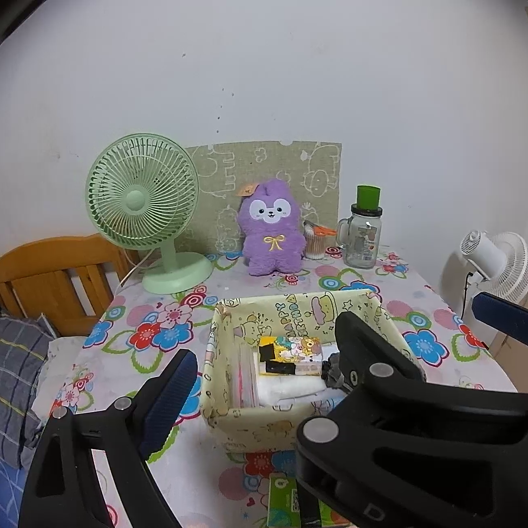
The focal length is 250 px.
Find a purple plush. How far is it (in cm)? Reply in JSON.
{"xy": [269, 215], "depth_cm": 52.5}
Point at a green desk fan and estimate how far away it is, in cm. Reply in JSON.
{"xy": [143, 182], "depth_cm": 33.0}
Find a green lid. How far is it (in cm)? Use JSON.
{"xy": [366, 193], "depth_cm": 49.0}
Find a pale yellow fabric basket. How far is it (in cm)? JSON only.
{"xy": [249, 429], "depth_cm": 17.5}
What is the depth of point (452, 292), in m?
0.853
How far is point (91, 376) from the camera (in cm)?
28.1
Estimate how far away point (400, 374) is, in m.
0.063
